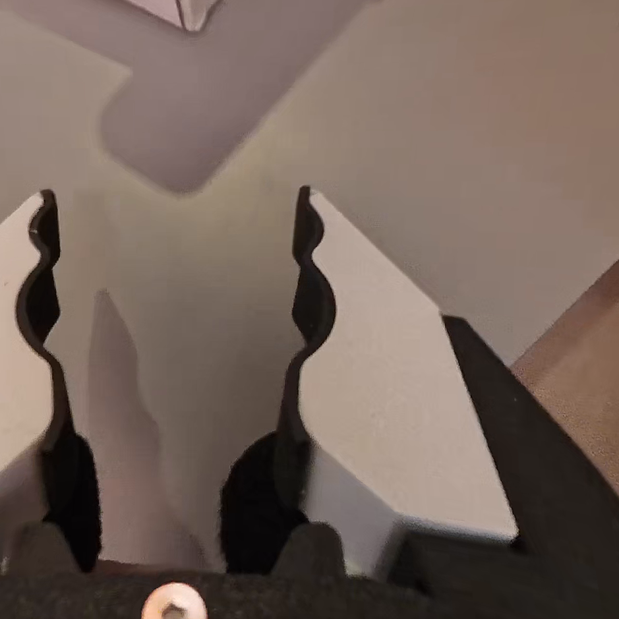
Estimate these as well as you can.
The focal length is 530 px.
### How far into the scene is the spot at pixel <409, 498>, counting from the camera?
2.8 inches.

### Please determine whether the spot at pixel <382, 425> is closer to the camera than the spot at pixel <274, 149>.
Yes.

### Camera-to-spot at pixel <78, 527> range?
6.4 inches.

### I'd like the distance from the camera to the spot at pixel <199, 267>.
7.0 inches.

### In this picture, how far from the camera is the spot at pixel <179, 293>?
6.9 inches.

